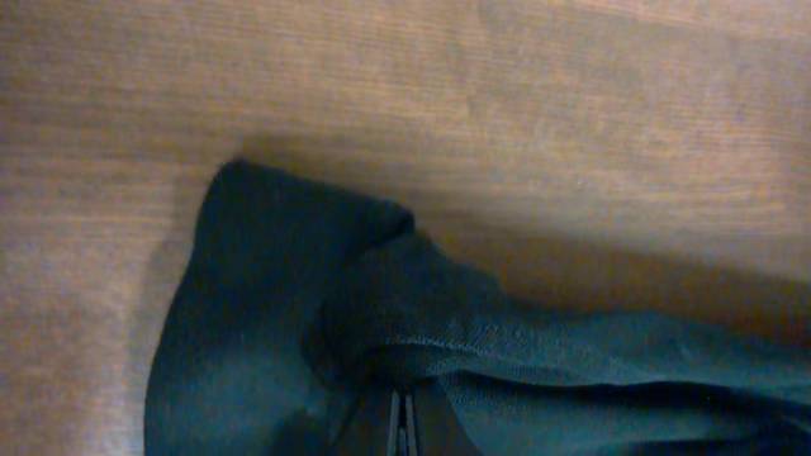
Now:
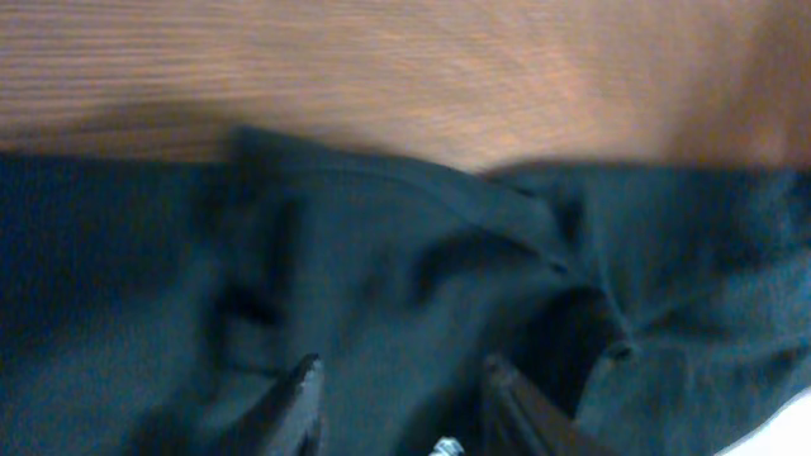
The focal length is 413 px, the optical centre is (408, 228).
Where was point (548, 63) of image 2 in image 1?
[746, 154]
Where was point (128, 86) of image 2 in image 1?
[386, 118]
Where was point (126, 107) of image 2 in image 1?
[381, 134]
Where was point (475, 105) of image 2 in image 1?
[666, 184]
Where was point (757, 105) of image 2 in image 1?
out of view
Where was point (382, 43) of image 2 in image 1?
[594, 112]
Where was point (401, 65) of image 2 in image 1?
[606, 134]
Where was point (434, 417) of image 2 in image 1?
out of view
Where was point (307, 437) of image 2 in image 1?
on the gripper
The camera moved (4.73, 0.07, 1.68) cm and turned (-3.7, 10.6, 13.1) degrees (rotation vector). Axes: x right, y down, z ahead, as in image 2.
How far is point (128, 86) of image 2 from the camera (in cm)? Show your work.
In image 1: (386, 118)
Lens distortion: small
Corrected for the turn = (386, 118) rotated by (3.7, -10.6, -13.1) degrees = (278, 102)
Parallax in x = 278 - 128 = 150 px
Pixels from centre = 278 - 408 = -130 px
Depth = (focal length · move right - pixels from centre · move ahead) / parallax = (413 · 4.73 - (-130) · 1.68) / 150 = (1953.49 - (-218.4)) / 150 = 2171.89 / 150 = 14.5 cm
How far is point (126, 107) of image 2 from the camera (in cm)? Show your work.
In image 1: (381, 134)
Lens distortion: small
Corrected for the turn = (381, 134) rotated by (3.7, -10.6, -13.1) degrees = (277, 120)
Parallax in x = 277 - 126 = 151 px
Pixels from centre = 277 - 408 = -131 px
Depth = (focal length · move right - pixels from centre · move ahead) / parallax = (413 · 4.73 - (-131) · 1.68) / 151 = (1953.49 - (-220.08)) / 151 = 2173.57 / 151 = 14.4 cm
